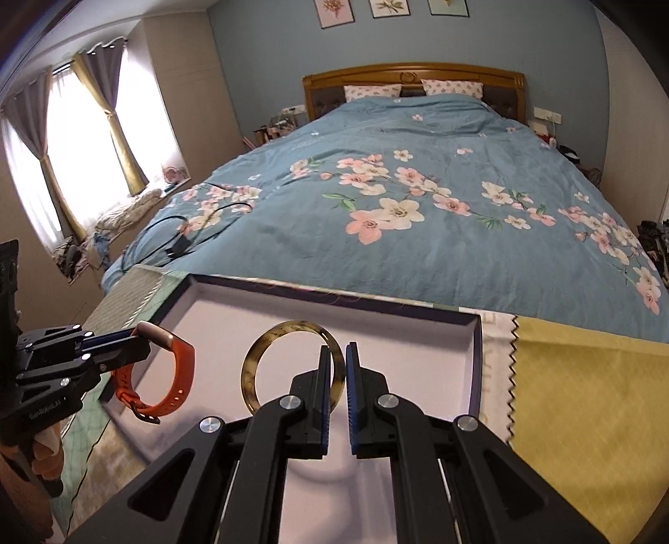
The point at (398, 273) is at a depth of 356mm.
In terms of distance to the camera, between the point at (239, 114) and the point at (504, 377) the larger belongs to the point at (239, 114).
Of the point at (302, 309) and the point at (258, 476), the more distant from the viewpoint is the point at (302, 309).
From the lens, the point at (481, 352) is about 141mm away.
